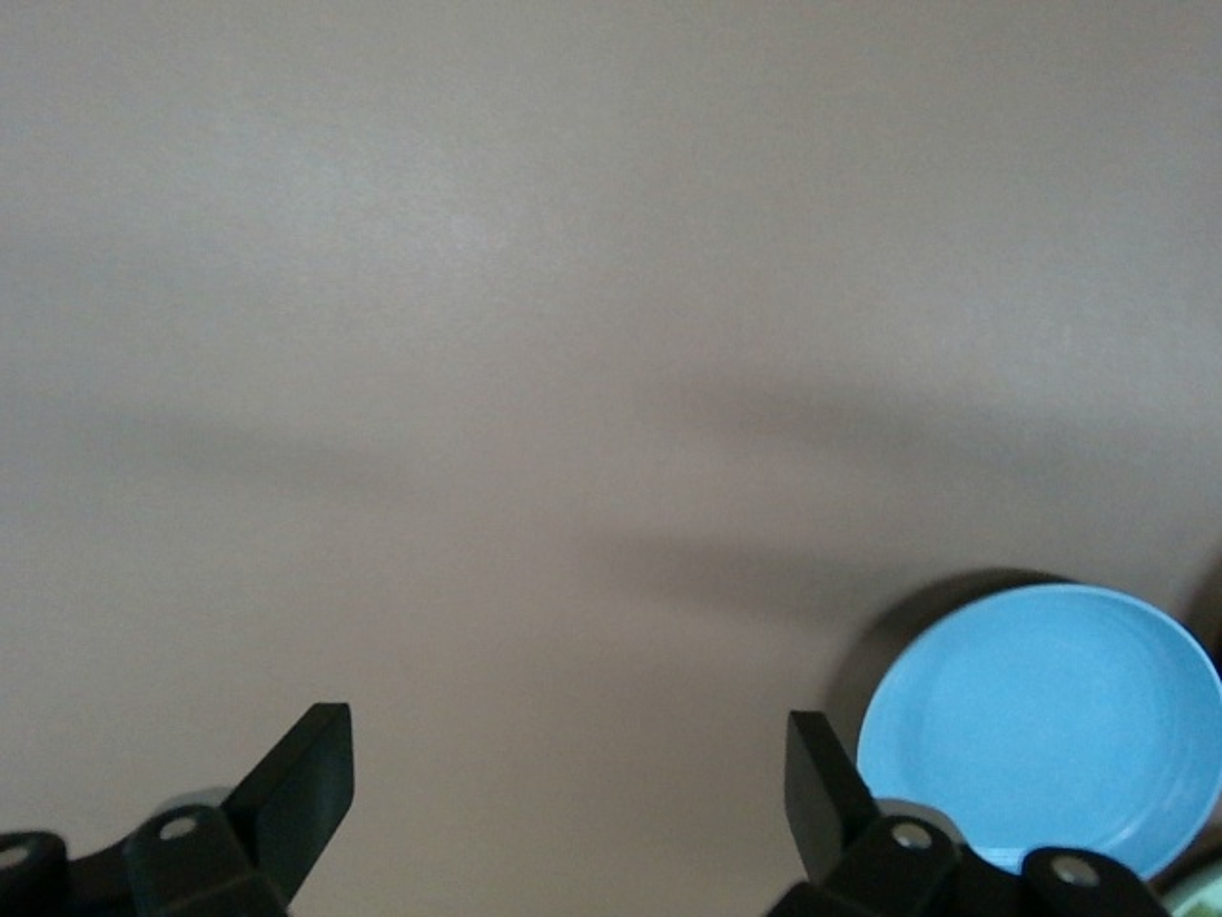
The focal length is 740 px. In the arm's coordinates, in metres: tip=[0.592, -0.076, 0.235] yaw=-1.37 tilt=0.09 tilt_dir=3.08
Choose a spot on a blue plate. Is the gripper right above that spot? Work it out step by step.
Blue plate: pixel (1051, 715)
Where the gripper would land: (607, 507)
Error right in the picture ~ 0.246 m
Error up in the picture ~ -0.125 m
Picture right, in the arm's axes = (cos(yaw), sin(yaw)) = (cos(-1.37), sin(-1.37)) = (0.199, -0.980)
Picture up, in the arm's axes = (-sin(yaw), cos(yaw)) = (0.980, 0.199)
Move = error right * picture right + error up * picture up = 0.246 * (0.199, -0.980) + (-0.125) * (0.980, 0.199) = (-0.074, -0.266) m
Goal = tip + move = (0.592, -0.076) + (-0.074, -0.266) = (0.518, -0.342) m
Length of the move = sqrt((-0.074)**2 + (-0.266)**2) = 0.276 m
Lined up (within 0.02 m)? 0.276 >= 0.02, so no
